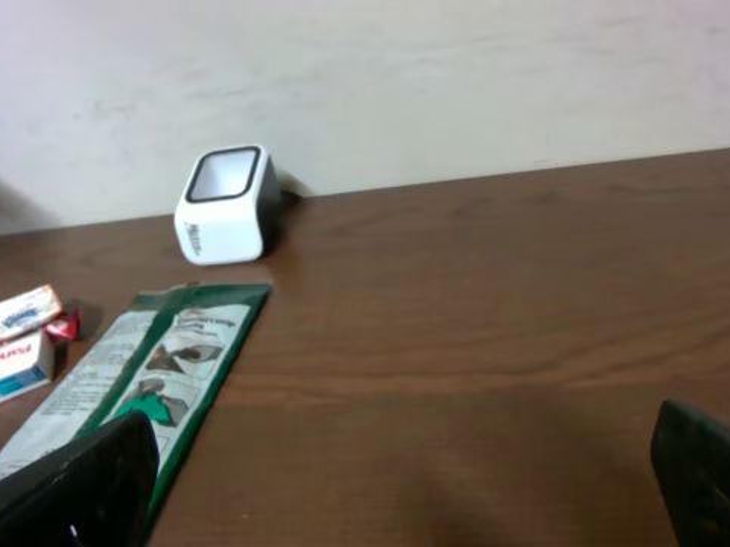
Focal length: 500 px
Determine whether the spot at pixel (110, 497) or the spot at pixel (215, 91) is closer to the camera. spot at pixel (110, 497)
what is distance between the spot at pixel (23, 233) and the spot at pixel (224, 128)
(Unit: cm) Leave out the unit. 34.7
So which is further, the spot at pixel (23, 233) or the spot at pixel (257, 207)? spot at pixel (23, 233)
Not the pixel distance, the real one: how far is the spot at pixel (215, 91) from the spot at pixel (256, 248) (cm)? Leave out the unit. 20.8
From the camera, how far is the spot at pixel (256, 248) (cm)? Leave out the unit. 50.9
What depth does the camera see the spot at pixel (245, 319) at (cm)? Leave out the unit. 42.0
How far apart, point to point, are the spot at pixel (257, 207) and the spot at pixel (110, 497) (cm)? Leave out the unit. 43.3
